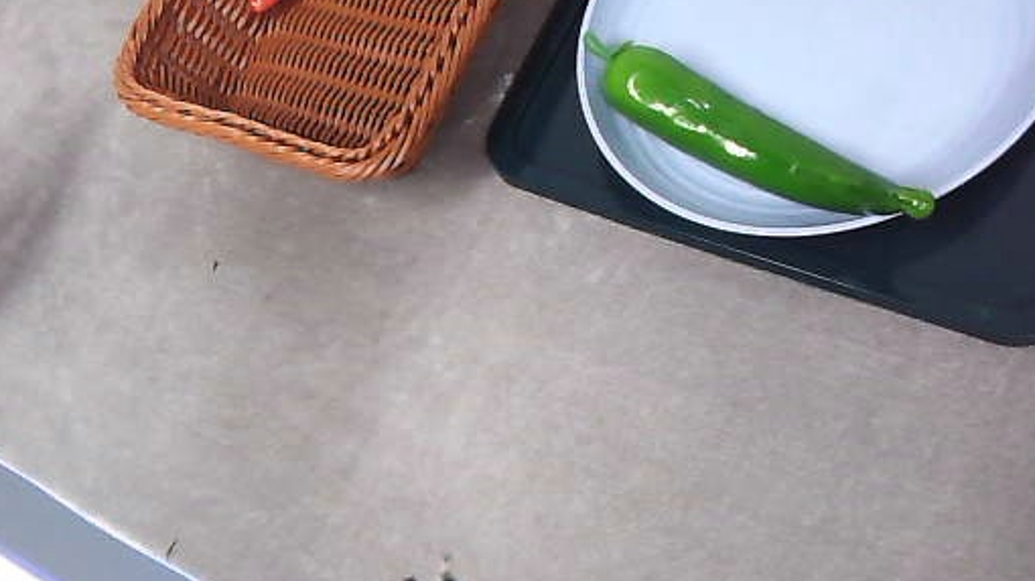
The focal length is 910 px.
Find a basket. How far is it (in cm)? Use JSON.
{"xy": [333, 84], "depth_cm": 49.2}
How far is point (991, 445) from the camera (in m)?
0.35
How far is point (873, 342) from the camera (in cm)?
37.4
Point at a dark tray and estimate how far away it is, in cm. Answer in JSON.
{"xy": [973, 271], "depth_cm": 36.4}
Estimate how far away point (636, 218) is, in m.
0.42
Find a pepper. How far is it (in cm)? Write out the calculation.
Position in the image: (662, 94)
Edges: (607, 65), (886, 214)
Apparent size = sqrt((886 - 607)**2 + (214 - 65)**2) = 316 px
Real size ~ 13.7 cm
Distance = focal length * real size / apparent size = 910 * 13.7 / 316 = 39.5 cm
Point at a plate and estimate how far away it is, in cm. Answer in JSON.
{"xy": [910, 53], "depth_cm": 39.4}
